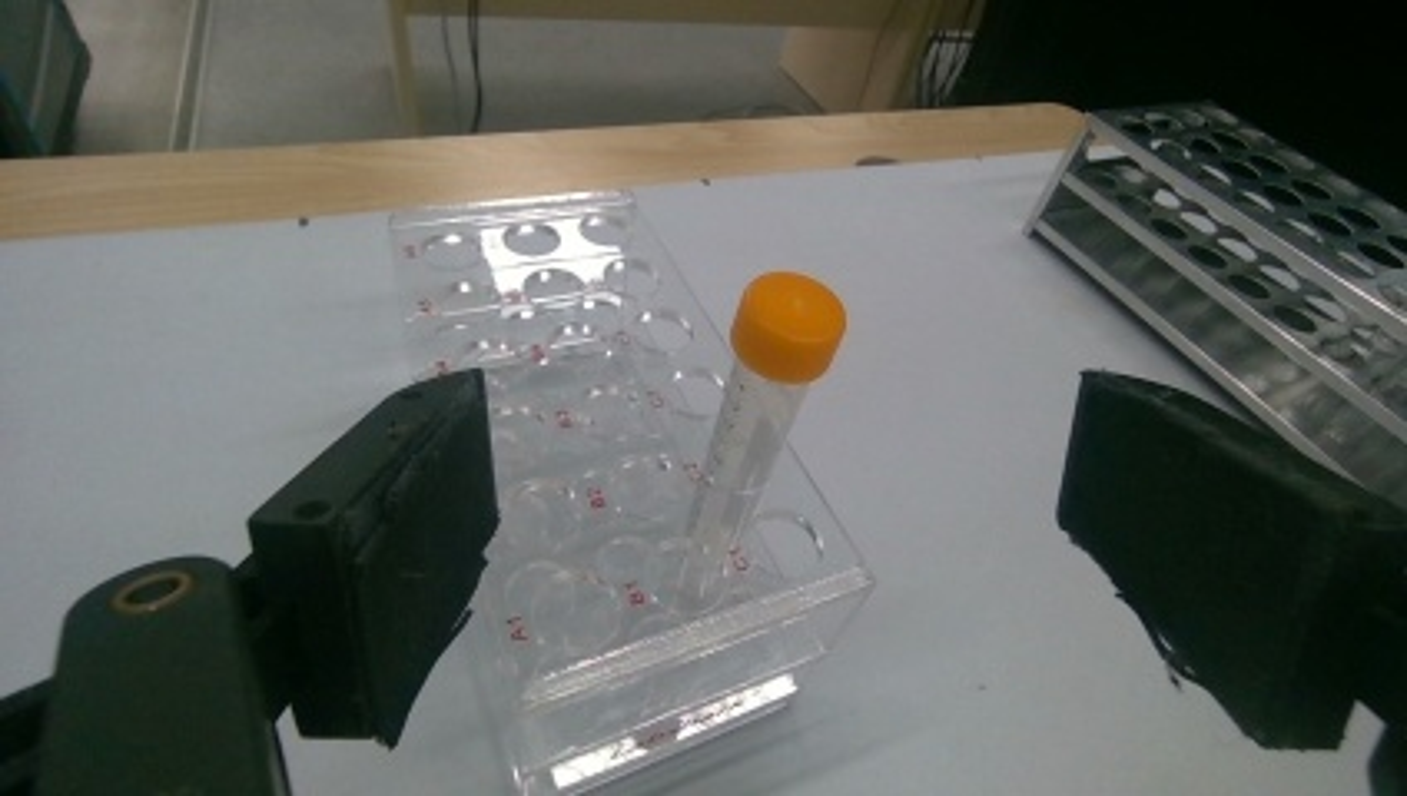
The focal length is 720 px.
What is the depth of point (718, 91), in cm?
206.2
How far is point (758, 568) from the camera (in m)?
0.155
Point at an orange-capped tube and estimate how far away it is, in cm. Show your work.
Location: (788, 323)
Edges: (680, 594), (807, 277)
Apparent size = √((807 - 680)² + (594 - 277)²) = 341 px
True size ≈ 7.0 cm
Depth = focal length · true size / apparent size = 720 · 7.0 / 341 = 14.8 cm
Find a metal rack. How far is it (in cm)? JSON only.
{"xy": [1275, 290], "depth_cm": 32.5}
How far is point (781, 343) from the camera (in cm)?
13.4
